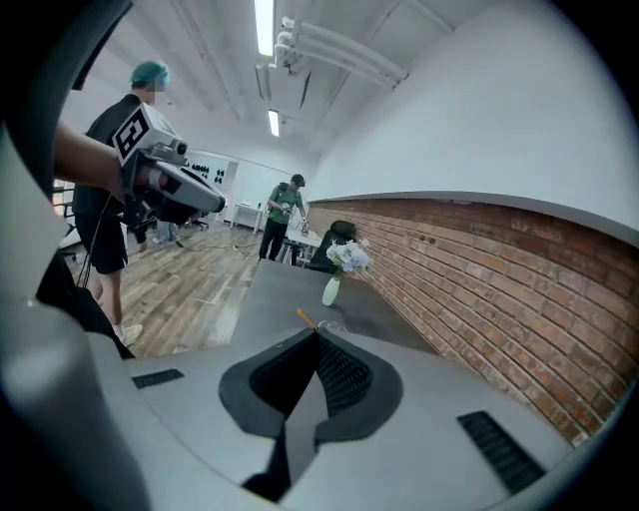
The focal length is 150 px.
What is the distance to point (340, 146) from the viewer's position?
2404 millimetres

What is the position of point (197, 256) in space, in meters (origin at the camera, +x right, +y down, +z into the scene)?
(-1.877, 0.043, 1.948)

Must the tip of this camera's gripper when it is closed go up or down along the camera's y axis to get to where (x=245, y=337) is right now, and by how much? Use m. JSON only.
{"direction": "down", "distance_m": 0.171}

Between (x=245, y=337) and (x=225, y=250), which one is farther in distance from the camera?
(x=225, y=250)

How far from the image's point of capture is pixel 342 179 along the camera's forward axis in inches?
73.99

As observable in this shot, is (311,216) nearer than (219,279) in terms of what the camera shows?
No

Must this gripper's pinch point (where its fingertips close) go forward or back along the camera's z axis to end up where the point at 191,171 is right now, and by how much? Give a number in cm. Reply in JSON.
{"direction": "forward", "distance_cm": 6.6}

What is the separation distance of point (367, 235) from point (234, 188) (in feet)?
14.924

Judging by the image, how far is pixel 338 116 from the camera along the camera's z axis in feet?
7.533

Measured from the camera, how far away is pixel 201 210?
6.42 inches

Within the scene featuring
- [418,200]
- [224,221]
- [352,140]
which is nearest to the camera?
[418,200]

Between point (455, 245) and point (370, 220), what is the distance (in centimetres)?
80.4

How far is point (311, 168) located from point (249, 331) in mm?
4878

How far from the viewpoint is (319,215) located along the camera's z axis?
313.5cm

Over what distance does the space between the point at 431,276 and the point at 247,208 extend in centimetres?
473.7

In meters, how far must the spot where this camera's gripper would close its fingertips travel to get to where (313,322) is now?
0.450

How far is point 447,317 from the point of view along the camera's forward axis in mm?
517

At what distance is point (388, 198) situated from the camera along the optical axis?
1049 millimetres

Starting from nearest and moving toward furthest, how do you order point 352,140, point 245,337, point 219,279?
point 245,337 < point 219,279 < point 352,140

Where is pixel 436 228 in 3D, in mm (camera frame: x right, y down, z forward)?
(625, -140, 682)

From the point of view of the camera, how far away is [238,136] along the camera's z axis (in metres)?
3.675

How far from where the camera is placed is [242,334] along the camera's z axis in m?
0.357

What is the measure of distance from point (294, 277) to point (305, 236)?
4.671 ft

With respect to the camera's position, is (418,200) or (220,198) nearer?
(220,198)

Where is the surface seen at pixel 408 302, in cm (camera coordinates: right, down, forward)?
(49.5, 27.0, 74.6)

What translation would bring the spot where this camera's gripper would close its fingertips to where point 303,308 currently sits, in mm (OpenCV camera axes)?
(-58, 163, 466)

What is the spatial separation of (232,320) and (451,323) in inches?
62.02
